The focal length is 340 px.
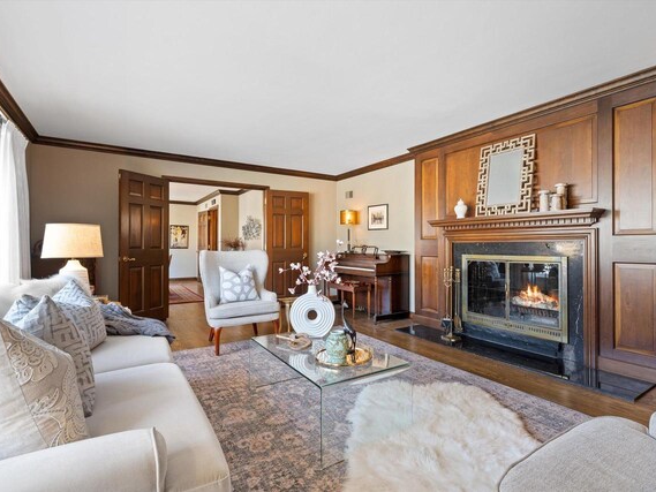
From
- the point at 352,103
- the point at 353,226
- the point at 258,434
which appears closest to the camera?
the point at 258,434

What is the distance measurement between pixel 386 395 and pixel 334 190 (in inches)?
192

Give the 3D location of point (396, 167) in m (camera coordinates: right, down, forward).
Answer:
(1.08, -1.23, 5.38)

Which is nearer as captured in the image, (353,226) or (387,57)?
(387,57)

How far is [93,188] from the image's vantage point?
474 centimetres

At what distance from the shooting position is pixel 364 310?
5.57 m

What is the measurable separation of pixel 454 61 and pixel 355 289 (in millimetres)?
3267

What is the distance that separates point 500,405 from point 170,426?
2.05m

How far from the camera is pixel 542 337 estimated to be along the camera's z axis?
326 centimetres

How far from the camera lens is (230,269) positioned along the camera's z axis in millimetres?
4037

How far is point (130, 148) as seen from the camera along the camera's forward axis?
4.93m

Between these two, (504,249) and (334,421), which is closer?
(334,421)

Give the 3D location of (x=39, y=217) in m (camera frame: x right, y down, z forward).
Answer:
(-3.57, -0.36, 4.46)

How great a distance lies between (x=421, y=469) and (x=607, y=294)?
93.9 inches

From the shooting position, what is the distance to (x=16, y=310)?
1.45 meters

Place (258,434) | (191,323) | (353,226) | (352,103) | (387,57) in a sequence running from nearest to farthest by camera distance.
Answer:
1. (258,434)
2. (387,57)
3. (352,103)
4. (191,323)
5. (353,226)

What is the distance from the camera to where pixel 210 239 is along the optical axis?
375 inches

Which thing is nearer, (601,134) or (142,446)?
(142,446)

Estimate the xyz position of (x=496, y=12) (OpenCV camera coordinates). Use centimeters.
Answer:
(99, -137, 197)

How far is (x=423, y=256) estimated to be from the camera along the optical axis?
4.70 meters

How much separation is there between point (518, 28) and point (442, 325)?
10.3 feet

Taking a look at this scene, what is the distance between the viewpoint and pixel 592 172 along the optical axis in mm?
2978

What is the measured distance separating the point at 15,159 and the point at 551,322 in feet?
17.5
